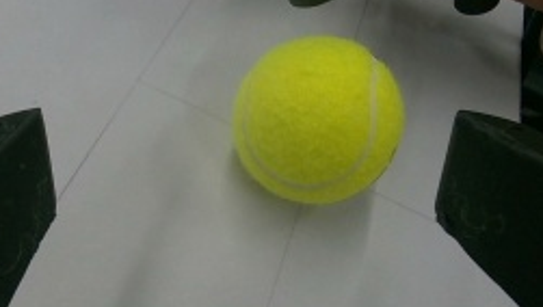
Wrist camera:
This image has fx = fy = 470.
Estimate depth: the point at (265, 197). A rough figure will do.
roughly 21 cm

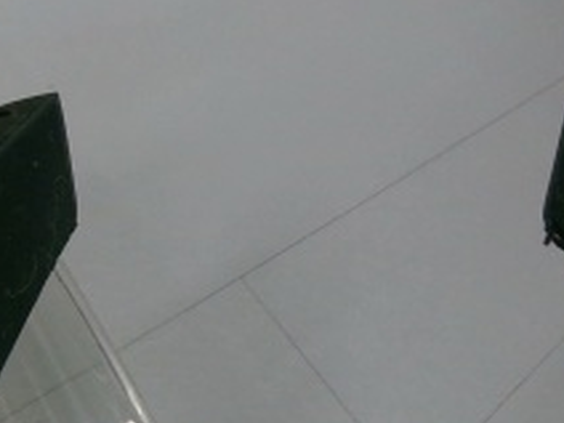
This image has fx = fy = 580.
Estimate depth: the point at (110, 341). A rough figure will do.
roughly 19 cm

